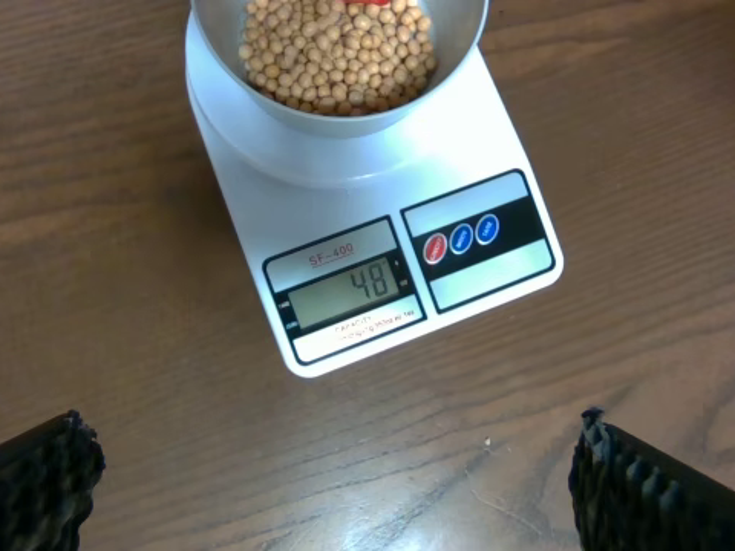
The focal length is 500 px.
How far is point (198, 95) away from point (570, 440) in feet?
0.84

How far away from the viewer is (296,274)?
244mm

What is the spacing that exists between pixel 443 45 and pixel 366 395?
173 millimetres

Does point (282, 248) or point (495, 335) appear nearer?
point (282, 248)

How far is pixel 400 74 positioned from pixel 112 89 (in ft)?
0.52

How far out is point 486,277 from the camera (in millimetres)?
260

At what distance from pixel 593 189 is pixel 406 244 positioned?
4.78 inches

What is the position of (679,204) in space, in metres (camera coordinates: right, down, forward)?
(0.181, -0.041, 0.298)

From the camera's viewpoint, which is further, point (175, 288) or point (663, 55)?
point (663, 55)

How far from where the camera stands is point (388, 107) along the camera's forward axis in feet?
0.74

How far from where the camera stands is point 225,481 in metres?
0.24

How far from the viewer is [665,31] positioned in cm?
31.5

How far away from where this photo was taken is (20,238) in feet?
0.81

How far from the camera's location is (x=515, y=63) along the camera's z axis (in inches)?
11.75

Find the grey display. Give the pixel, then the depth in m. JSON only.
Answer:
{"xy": [351, 291], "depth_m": 0.248}

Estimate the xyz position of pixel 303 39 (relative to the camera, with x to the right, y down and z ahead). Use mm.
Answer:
(-29, -108, 225)

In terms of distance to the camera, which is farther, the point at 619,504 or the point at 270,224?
the point at 270,224

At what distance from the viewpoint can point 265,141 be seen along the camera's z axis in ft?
0.74
